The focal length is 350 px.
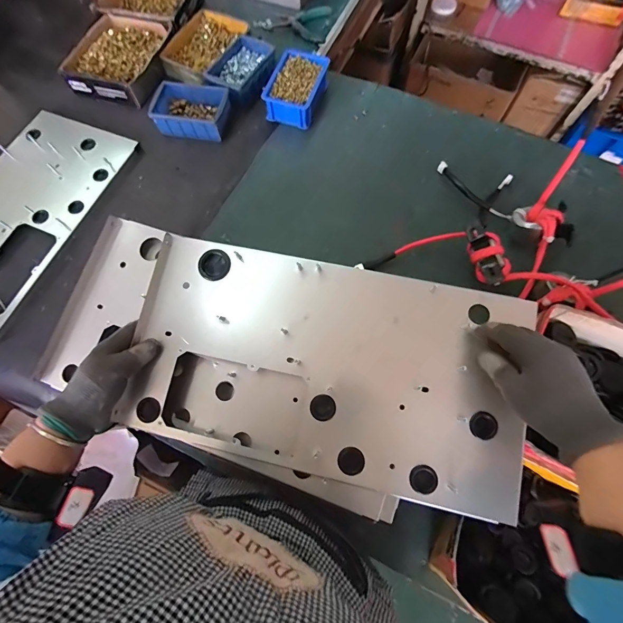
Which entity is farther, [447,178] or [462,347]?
[447,178]

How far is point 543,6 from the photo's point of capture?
1.434 meters

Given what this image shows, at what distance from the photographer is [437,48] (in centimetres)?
146.9

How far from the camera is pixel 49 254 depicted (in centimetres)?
62.9

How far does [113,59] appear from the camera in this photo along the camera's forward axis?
753 mm

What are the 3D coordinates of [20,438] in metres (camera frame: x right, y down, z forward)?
(-0.303, 0.132, 0.364)

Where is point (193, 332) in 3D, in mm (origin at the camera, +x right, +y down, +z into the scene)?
(-151, 27, 446)

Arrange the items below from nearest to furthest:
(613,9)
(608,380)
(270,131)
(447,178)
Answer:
(608,380) → (447,178) → (270,131) → (613,9)

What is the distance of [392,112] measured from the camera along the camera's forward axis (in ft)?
2.392

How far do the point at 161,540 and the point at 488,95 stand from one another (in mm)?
1804

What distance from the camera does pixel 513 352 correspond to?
0.337m

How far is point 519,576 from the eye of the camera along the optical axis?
42.3cm

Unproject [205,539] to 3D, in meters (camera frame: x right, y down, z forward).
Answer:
(-0.077, 0.167, 0.255)

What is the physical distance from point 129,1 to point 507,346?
3.777 ft

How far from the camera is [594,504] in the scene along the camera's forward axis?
0.264 m

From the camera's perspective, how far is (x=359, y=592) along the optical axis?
0.352 meters

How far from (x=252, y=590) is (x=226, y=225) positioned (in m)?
0.555

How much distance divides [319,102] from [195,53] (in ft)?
1.074

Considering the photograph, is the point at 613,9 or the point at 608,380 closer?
the point at 608,380

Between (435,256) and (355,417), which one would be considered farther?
(435,256)

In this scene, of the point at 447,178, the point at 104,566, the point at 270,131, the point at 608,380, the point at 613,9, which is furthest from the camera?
the point at 613,9

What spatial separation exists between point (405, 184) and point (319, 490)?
555mm

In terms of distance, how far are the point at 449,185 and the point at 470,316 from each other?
0.351 meters
